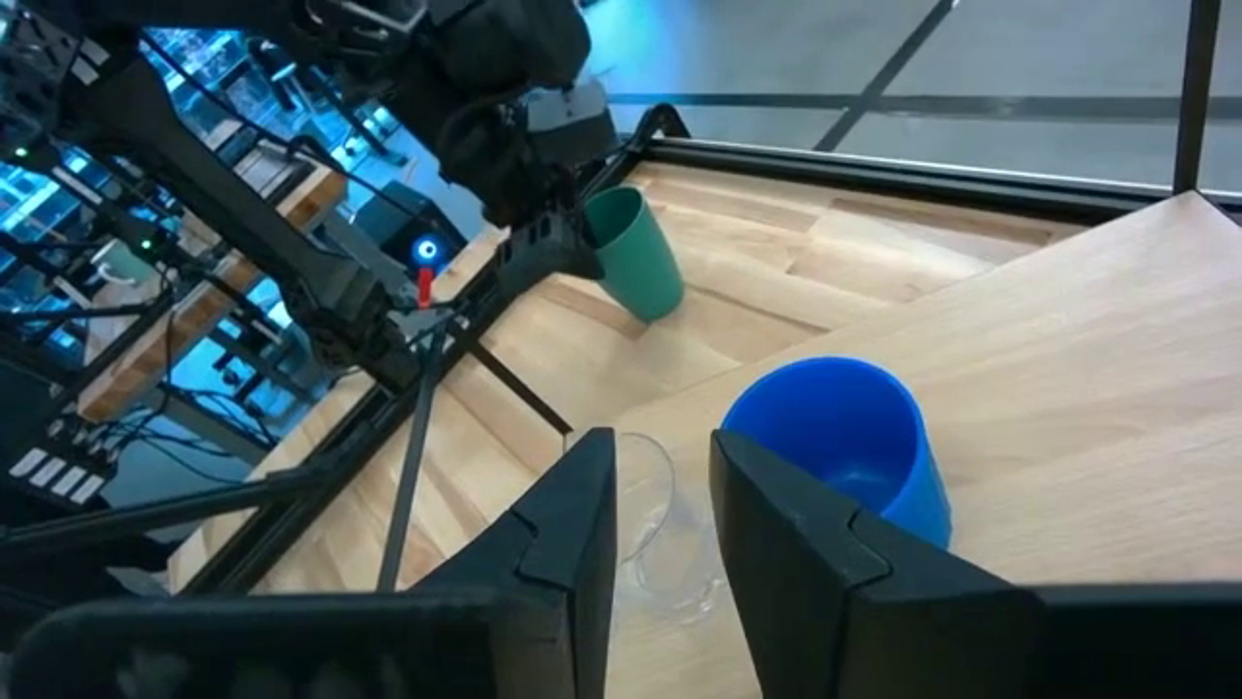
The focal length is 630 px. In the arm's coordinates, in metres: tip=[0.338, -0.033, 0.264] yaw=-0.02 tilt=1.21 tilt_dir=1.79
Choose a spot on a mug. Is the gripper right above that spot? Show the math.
Mug: pixel (837, 457)
Spot straight below the gripper: below the image
Offset right in the image ≈ -0.006 m
Offset up in the image ≈ 0.119 m
Image right, in the arm's axes = (cos(yaw), sin(yaw)) = (cos(-0.02), sin(-0.02)) = (1.000, -0.020)
Image up, in the arm's axes = (-sin(yaw), cos(yaw)) = (0.020, 1.000)
Move = offset right · image right + offset up · image up = -0.006 · (1.000, -0.020) + 0.119 · (0.020, 1.000) = (-0.004, 0.119) m
New position = tip + move = (0.338, -0.033) + (-0.004, 0.119) = (0.334, 0.086) m
Distance to move = √((-0.004)² + 0.119²) = 0.119 m
Lined up (within 0.02 m)? 0.119 ≥ 0.02, so no
